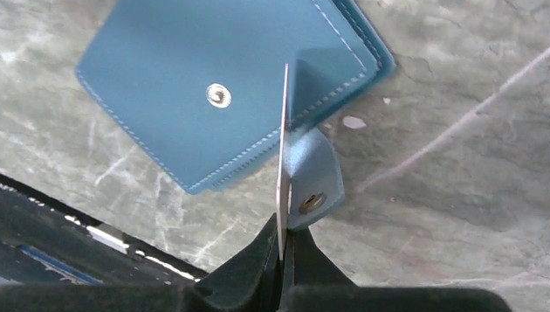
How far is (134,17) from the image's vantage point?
0.14 m

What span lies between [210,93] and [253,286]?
0.275ft

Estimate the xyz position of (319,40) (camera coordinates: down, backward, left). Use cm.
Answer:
(-3.5, -11.6, -1.4)

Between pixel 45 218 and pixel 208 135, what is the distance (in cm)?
18.3

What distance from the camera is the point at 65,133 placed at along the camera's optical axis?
213 mm

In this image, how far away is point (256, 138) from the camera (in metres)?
0.14

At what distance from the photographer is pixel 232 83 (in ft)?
0.45

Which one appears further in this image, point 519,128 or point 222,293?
point 519,128

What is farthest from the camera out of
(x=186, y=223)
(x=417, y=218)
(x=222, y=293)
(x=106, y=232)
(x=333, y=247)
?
(x=106, y=232)

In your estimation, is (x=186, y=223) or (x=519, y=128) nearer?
(x=519, y=128)

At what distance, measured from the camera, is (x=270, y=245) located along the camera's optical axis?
106mm

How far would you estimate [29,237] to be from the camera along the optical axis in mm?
290

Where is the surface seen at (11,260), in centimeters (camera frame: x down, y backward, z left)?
(8.5, -31.5, 21.1)

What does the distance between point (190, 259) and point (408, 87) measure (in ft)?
0.55

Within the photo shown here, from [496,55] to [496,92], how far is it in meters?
0.01

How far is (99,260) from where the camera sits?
0.889 feet

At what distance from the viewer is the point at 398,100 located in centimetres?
13.4

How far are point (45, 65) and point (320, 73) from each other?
0.14 metres

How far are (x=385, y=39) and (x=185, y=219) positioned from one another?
0.475 feet

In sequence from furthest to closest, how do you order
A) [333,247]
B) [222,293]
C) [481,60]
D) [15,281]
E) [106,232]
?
[15,281]
[106,232]
[333,247]
[481,60]
[222,293]

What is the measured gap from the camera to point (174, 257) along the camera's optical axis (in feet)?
0.79

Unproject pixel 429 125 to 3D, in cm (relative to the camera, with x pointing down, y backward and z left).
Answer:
(-1.1, -13.4, -5.6)

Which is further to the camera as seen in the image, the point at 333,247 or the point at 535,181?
the point at 333,247
